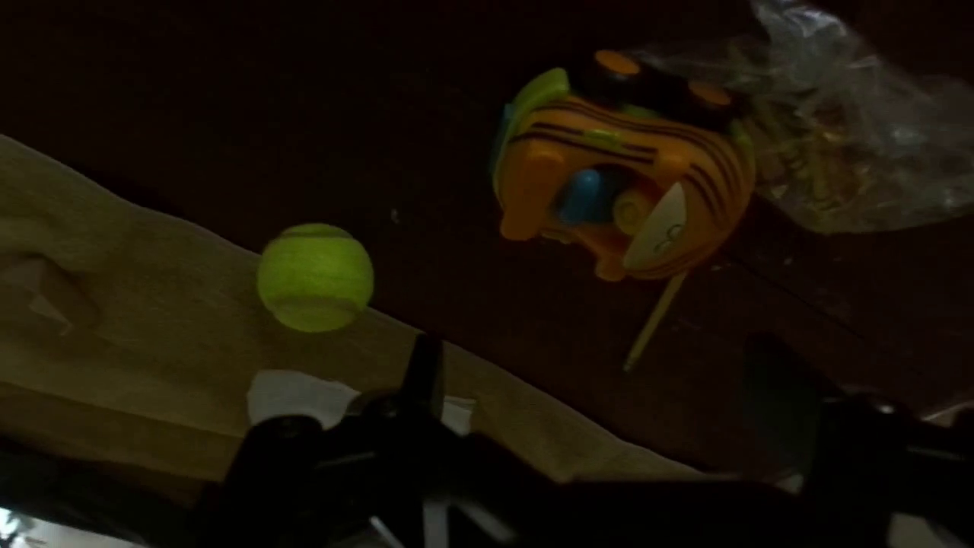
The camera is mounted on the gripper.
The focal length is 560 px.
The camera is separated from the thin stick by 0.366 m.
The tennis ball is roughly 0.060 m across.
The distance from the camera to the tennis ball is 0.286 m.
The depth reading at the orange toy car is 0.227 m.
